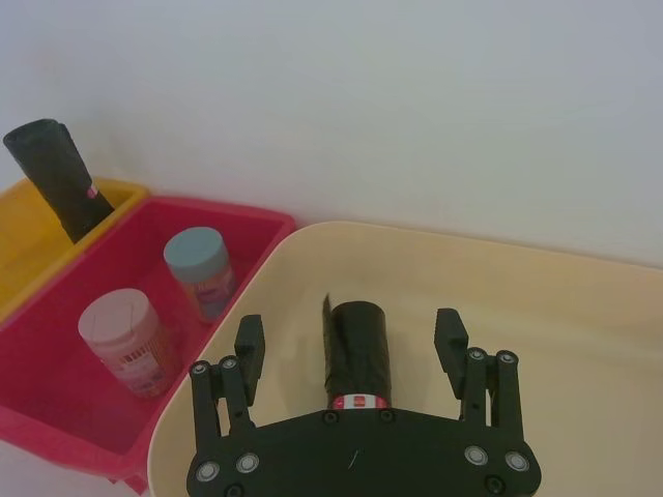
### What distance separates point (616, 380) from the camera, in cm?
29.6 cm

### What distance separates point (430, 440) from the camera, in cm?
10.3 cm

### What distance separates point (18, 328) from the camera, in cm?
31.8 cm

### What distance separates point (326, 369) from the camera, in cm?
30.9 cm

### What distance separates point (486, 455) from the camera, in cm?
9.8 cm

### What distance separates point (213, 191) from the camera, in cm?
43.7 cm

